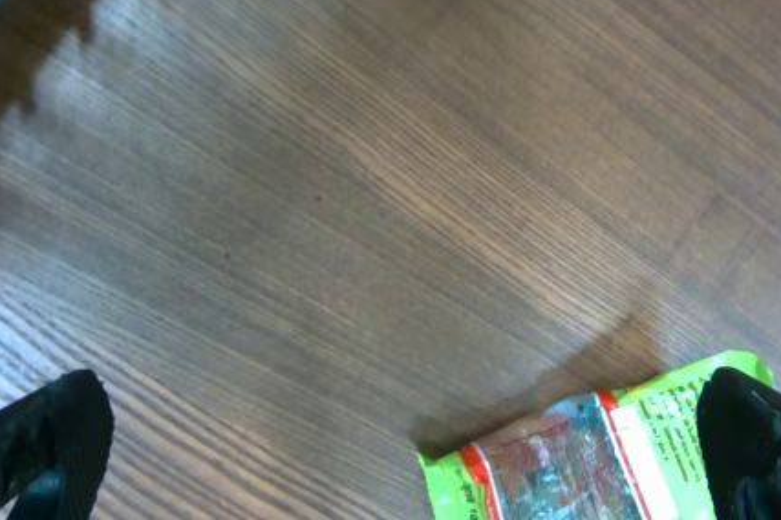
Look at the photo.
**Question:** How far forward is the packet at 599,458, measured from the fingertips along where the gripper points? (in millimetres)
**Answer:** 118 mm

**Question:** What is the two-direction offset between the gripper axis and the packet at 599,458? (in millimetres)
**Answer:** right 88 mm and down 156 mm

